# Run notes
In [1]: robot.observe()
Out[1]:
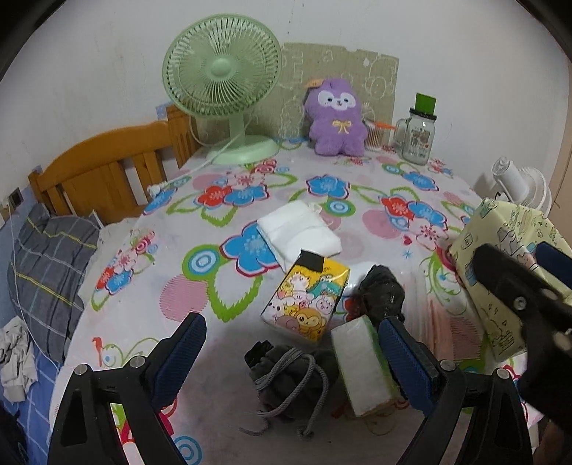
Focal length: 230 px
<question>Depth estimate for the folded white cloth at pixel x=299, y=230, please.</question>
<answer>0.246 m</answer>
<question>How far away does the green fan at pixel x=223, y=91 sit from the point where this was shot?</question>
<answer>0.330 m</answer>
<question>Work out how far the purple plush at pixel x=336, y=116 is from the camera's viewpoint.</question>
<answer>0.455 m</answer>
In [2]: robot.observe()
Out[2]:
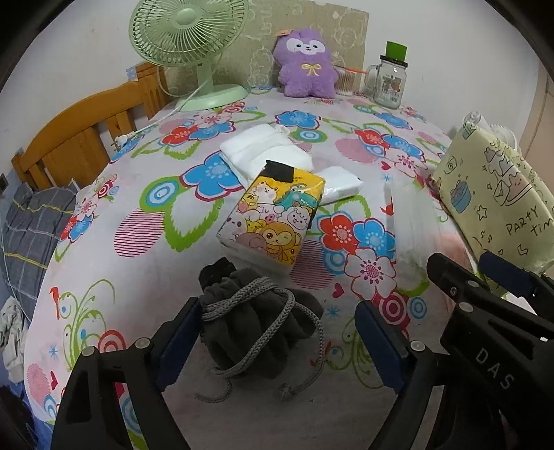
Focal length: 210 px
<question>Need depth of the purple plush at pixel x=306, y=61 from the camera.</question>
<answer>0.338 m</answer>
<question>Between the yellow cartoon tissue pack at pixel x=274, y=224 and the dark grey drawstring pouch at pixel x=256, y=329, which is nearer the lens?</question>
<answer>the dark grey drawstring pouch</answer>
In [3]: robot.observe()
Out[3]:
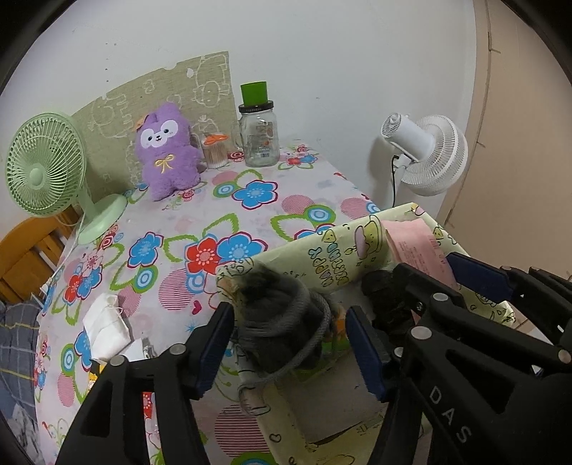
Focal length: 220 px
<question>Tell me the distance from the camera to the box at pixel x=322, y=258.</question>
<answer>0.175 m</answer>
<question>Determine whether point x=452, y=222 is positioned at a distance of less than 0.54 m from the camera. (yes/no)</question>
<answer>no</answer>
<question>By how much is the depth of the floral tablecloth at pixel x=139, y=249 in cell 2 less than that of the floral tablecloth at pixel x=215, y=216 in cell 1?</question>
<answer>0.165 m</answer>
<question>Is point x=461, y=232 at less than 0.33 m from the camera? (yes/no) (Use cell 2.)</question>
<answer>yes</answer>
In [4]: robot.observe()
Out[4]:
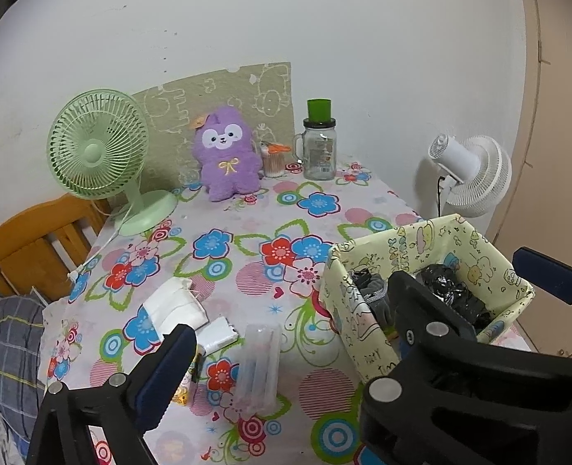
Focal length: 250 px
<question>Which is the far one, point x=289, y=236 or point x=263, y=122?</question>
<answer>point x=263, y=122</answer>
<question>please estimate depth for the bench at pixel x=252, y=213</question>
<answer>0.495 m</answer>
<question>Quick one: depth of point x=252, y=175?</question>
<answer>0.549 m</answer>
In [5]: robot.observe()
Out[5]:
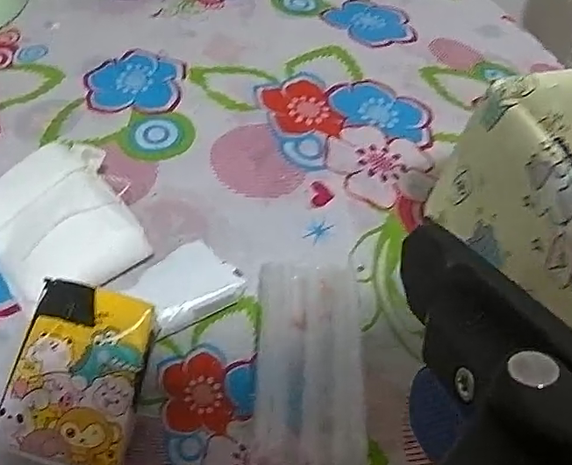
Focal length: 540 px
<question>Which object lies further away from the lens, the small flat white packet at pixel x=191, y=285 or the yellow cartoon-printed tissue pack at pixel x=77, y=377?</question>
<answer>the small flat white packet</answer>
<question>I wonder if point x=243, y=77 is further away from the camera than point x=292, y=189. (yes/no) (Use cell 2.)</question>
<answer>yes</answer>
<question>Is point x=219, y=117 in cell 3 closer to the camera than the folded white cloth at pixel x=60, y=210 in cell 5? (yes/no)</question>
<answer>no</answer>
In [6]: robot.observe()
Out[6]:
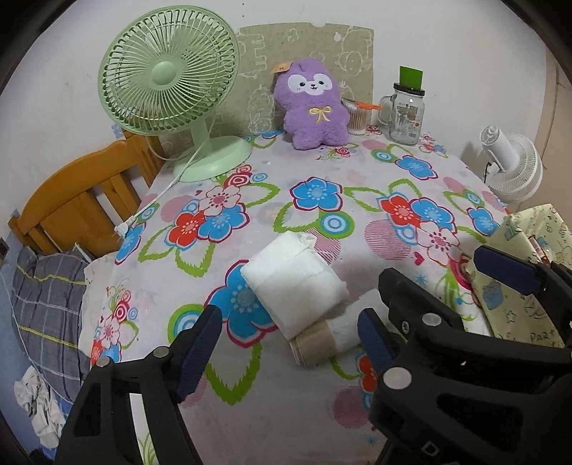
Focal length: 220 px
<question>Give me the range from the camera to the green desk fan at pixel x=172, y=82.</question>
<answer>0.196 m</answer>
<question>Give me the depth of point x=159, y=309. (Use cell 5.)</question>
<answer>0.230 m</answer>
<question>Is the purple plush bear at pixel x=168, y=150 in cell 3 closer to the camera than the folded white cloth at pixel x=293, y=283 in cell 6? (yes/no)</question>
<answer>no</answer>
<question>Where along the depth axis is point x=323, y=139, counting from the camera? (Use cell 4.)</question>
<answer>0.527 m</answer>
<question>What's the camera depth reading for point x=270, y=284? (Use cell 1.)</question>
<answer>0.222 m</answer>
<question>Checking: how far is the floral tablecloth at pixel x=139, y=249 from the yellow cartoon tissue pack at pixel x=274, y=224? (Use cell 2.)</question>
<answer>0.118 m</answer>
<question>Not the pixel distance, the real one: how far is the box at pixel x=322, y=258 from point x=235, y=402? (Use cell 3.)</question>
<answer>0.157 m</answer>
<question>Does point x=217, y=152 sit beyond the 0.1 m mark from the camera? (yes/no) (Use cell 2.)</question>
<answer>yes</answer>
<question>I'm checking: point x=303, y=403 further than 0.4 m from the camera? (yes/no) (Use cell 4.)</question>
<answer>no</answer>
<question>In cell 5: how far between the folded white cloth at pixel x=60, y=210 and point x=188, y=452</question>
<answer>0.130 m</answer>
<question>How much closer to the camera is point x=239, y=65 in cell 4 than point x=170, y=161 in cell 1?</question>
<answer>0.111 m</answer>
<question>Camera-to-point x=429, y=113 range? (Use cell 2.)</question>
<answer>0.518 m</answer>
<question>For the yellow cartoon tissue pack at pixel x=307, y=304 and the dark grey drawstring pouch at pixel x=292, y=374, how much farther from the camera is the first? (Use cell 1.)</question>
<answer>0.049 m</answer>
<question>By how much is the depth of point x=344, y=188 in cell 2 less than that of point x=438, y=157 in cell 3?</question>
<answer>0.309 m</answer>
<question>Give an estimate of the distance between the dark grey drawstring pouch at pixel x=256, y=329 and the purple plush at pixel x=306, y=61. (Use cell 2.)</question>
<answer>0.503 m</answer>
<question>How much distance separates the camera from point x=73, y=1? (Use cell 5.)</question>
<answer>0.455 m</answer>
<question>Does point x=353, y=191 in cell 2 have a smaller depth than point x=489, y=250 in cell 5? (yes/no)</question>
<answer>yes</answer>
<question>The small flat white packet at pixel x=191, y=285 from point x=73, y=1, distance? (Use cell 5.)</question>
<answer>0.363 m</answer>
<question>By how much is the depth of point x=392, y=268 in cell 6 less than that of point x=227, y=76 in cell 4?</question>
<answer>0.424 m</answer>
